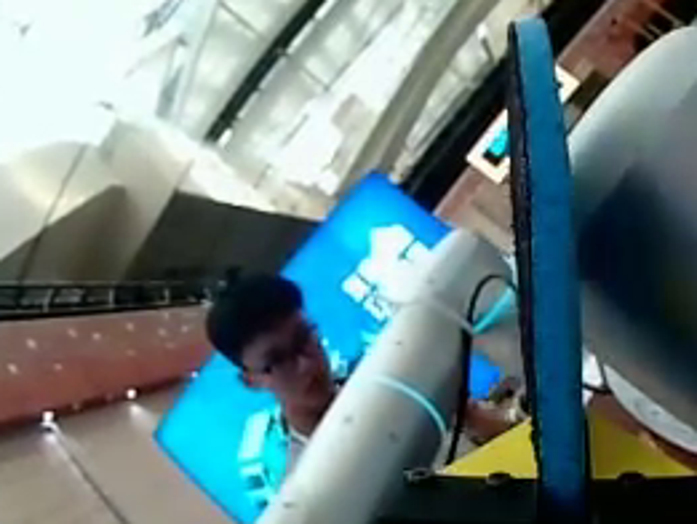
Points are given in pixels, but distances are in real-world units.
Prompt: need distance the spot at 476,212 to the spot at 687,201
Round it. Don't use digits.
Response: Seven hundred fifty-nine centimetres

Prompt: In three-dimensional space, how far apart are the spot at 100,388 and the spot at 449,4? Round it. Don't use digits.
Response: Five hundred thirty-nine centimetres

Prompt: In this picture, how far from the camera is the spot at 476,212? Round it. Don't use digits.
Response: Seven hundred forty-eight centimetres

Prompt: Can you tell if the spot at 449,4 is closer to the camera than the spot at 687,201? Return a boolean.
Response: False

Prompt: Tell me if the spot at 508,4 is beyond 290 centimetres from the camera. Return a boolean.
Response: True

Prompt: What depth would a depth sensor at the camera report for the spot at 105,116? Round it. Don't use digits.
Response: Five hundred ten centimetres

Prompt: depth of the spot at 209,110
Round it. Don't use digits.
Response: Five hundred ninety centimetres

